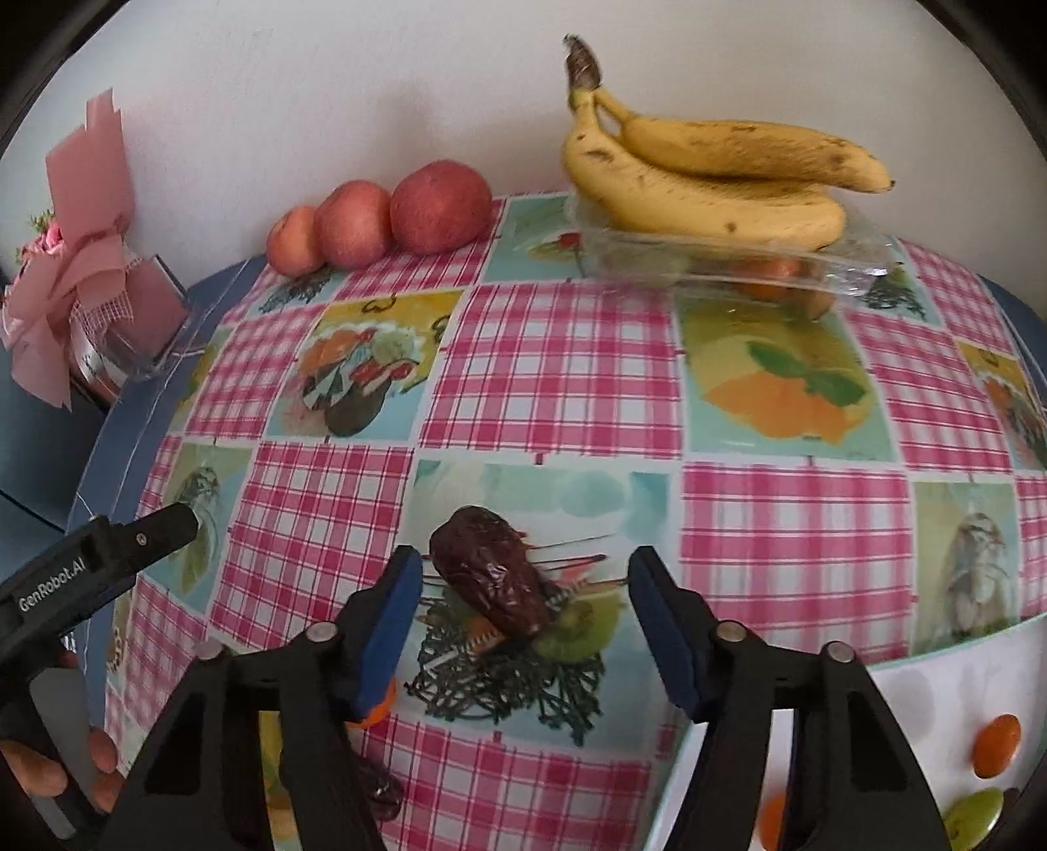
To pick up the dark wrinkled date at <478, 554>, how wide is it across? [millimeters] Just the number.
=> 30
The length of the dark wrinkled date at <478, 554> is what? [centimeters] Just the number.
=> 5.2
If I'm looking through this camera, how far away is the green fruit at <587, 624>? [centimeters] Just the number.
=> 14.4
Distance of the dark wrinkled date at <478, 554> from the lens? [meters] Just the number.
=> 0.136
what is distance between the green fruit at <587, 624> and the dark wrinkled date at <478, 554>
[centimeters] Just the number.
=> 5.2
